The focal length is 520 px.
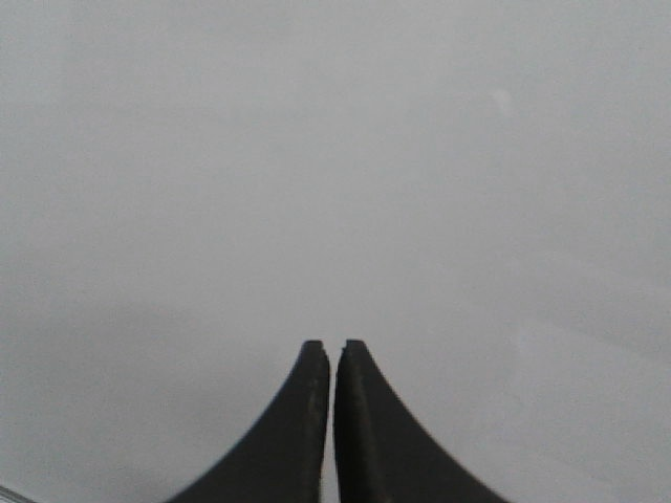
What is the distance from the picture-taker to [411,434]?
7.8cm

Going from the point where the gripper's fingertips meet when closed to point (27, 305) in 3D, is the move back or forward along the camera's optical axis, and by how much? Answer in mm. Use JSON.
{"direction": "forward", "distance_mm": 159}

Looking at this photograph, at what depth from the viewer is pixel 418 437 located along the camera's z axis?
77mm

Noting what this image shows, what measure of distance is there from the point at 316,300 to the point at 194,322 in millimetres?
65

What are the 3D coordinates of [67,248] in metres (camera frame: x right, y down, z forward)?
(-0.138, 0.009, 0.268)

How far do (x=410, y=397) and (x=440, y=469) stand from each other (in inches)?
7.24

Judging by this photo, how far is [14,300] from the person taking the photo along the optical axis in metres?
0.28

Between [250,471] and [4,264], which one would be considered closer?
[250,471]

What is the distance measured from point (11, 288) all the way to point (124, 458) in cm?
10.8

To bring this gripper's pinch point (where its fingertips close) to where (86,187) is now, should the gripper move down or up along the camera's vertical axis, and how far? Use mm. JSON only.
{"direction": "up", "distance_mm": 55}

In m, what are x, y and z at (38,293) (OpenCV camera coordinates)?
(-0.156, 0.033, 0.273)

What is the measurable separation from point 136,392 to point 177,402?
24mm

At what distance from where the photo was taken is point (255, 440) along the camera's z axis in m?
0.07

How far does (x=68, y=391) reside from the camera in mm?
281

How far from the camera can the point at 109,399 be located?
0.28 m

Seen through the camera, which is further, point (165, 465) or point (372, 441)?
point (165, 465)

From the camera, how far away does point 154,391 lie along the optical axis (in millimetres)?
270

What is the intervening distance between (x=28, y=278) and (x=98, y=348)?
5.1 cm

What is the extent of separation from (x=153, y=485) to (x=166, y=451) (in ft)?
0.07

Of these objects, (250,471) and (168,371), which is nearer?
(250,471)

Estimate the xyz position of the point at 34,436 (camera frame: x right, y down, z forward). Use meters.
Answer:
(-0.162, 0.111, 0.280)

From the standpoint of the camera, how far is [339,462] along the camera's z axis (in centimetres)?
10.2

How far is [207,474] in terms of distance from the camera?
0.07m

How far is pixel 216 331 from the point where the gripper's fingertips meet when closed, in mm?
155

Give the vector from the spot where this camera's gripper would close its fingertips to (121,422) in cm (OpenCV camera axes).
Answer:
(-11.4, 6.9, 16.1)
